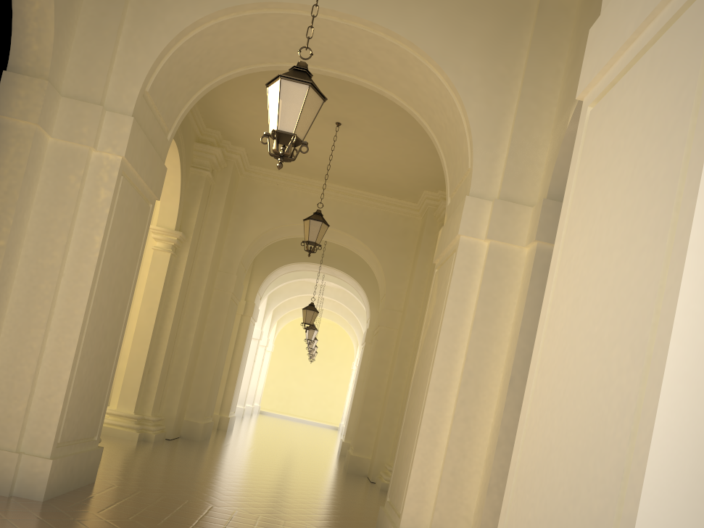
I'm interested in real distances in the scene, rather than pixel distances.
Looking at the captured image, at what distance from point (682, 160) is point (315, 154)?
12.0m

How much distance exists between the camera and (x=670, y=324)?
7.07 ft

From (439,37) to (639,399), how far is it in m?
5.81

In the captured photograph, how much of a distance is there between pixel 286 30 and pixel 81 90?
2.37 m

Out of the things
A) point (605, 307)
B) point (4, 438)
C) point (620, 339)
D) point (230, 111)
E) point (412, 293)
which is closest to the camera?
point (620, 339)

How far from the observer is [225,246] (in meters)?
15.3

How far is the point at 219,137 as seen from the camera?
14117 mm

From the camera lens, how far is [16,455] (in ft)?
19.7

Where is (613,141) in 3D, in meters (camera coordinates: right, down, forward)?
(1.25, -0.58, 3.17)

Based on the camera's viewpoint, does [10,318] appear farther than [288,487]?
No

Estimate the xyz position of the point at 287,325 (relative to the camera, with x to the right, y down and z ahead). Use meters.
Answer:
(-4.24, 4.00, 41.62)

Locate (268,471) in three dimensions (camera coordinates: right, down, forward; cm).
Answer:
(-159, 392, 1164)

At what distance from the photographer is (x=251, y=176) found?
15.6 meters

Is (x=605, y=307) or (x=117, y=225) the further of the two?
(x=117, y=225)

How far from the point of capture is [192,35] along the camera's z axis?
7.33 meters

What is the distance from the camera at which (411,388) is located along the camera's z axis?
303 inches

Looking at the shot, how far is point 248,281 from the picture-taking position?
19.6 metres

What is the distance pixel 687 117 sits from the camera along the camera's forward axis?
248 cm

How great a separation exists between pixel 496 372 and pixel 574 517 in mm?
4082

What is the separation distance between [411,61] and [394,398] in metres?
8.13

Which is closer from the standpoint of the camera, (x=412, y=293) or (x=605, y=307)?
(x=605, y=307)

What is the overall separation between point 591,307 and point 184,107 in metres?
6.66

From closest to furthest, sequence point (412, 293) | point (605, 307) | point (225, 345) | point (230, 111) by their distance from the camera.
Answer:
1. point (605, 307)
2. point (230, 111)
3. point (412, 293)
4. point (225, 345)
